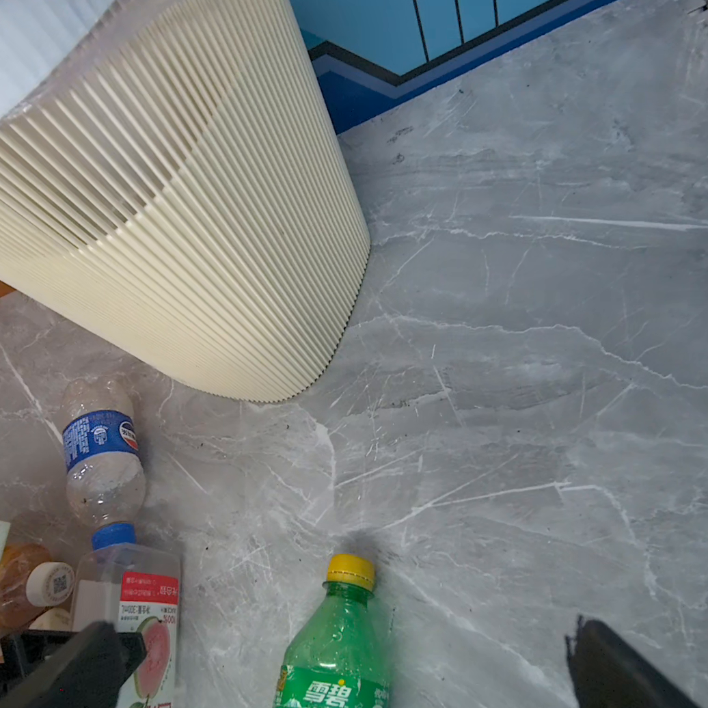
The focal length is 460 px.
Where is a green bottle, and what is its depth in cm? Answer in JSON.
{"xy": [329, 703], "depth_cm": 23.2}
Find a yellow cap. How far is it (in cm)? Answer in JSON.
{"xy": [348, 569], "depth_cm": 28.1}
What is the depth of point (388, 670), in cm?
27.5
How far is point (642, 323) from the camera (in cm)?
30.3
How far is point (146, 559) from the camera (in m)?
0.336
